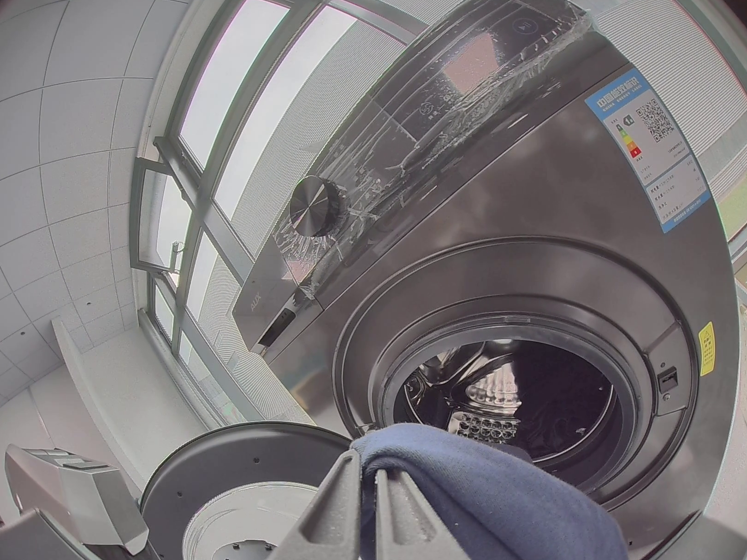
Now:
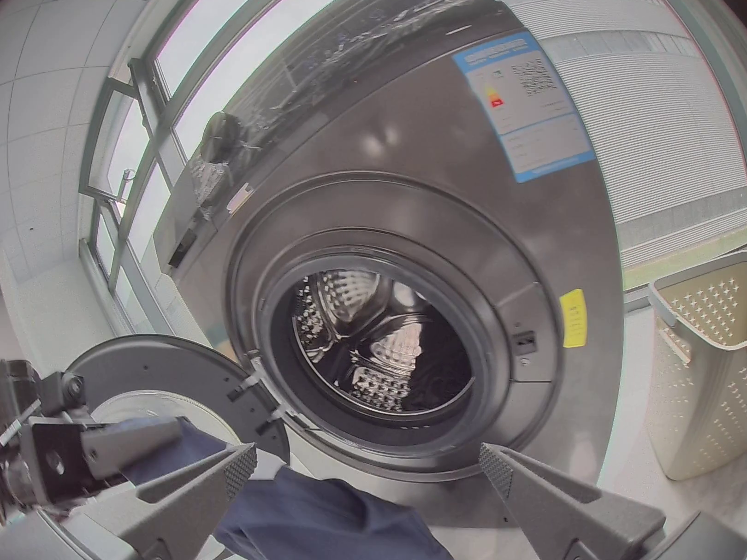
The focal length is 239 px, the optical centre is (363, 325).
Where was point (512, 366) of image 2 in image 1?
[655, 402]
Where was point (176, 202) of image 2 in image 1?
[259, 277]
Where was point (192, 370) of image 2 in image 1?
[307, 455]
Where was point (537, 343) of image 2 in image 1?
[678, 377]
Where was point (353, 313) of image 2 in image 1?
[445, 360]
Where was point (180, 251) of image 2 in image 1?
[274, 331]
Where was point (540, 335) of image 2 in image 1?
[680, 369]
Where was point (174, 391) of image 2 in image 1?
[287, 479]
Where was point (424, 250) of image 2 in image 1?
[579, 308]
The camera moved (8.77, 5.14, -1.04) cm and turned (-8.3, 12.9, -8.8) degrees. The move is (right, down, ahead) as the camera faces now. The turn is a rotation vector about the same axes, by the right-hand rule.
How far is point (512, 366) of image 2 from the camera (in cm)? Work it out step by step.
In image 1: (655, 402)
Lens distortion: too large to triangulate
Estimated depth ≈ 21.3 cm
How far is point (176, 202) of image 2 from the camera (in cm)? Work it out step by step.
In image 1: (259, 277)
Lens distortion: too large to triangulate
Estimated depth ≈ 27.2 cm
